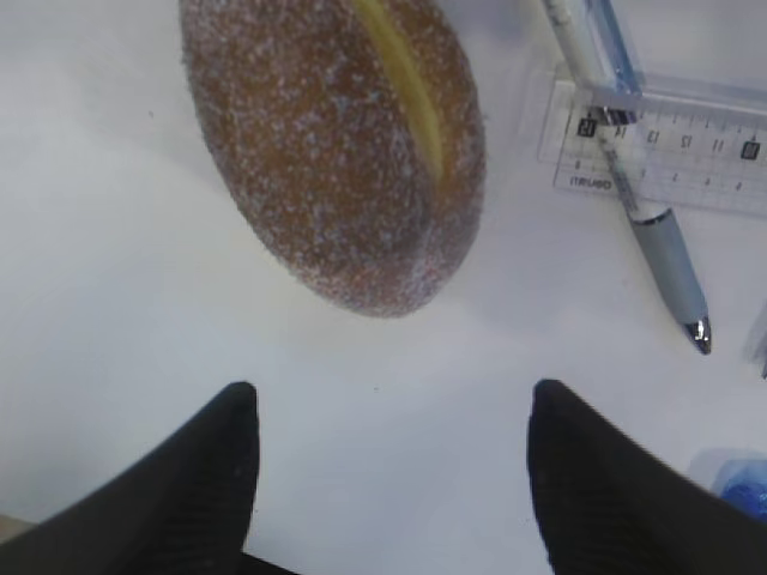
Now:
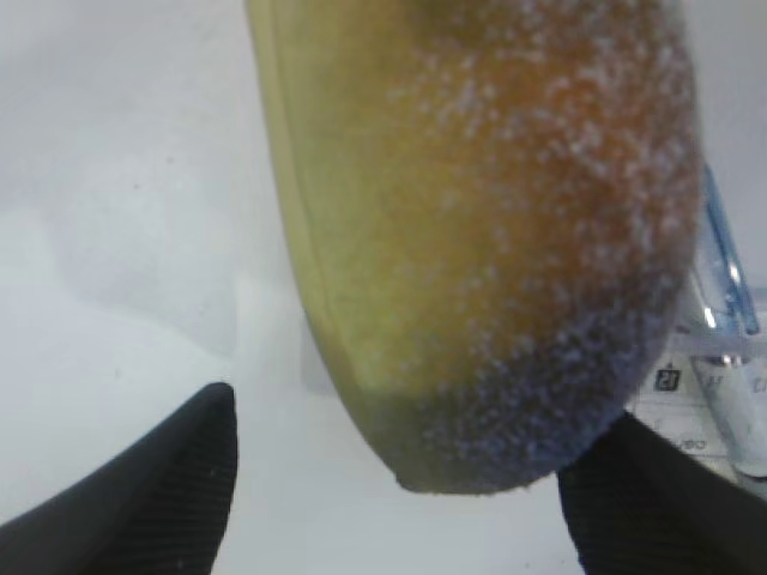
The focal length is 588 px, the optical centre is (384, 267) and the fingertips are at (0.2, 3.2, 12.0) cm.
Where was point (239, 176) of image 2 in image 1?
out of view
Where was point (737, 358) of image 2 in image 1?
[635, 114]
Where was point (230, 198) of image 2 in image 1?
out of view
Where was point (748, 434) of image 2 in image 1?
[642, 177]
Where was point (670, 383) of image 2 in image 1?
[588, 131]
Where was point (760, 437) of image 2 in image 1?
[649, 183]
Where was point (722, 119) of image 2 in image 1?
out of view
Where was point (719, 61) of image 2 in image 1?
out of view
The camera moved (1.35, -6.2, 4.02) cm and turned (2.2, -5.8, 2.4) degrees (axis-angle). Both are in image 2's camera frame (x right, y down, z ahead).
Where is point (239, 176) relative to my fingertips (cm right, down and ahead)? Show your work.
In image 1: out of view, so can't triangulate
Estimated depth ≈ 12.9 cm
Right of the camera = (x − centre x) × depth ÷ focal length = (239 − 384) × 12.9 ÷ 588 = -3.2 cm
Down from the camera = (y − centre y) × depth ÷ focal length = (176 − 267) × 12.9 ÷ 588 = -2.0 cm
From the fingertips = (right, down, depth) − fingertips = (-3.2, -2.0, 12.9) − (0.2, 3.2, 12.0) = (-3.4, -5.2, 0.9) cm
Between the fingers? no
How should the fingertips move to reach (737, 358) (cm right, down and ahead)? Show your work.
In image 1: (635, 114)
Lens distortion: small
Corrected for the turn = (635, 114) rotated by (-2.2, 5.8, -2.4) degrees = (699, 119)
Parallax in y = 119 − 358 = -239 px
Pixels from centre = 119 − 267 = -148 px
Depth = (focal length × move down − pixels from centre × move ahead) ÷ parallax = (588 × (-6.2) − (-148) × 4.02) ÷ (-239) = (-3645.6 − (-594.96)) ÷ (-239) = -3050.64 ÷ (-239) = 12.8 cm
Right of the camera = (x − centre x) × depth ÷ focal length = (737 − 384) × 12.8 ÷ 588 = 7.7 cm
Down from the camera = (y − centre y) × depth ÷ focal length = (358 − 267) × 12.8 ÷ 588 = 2.0 cm
From the fingertips = (right, down, depth) − fingertips = (7.7, 2.0, 12.8) − (0.2, 3.2, 12.0) = (7.5, -1.2, 0.8) cm
Between the fingers? no
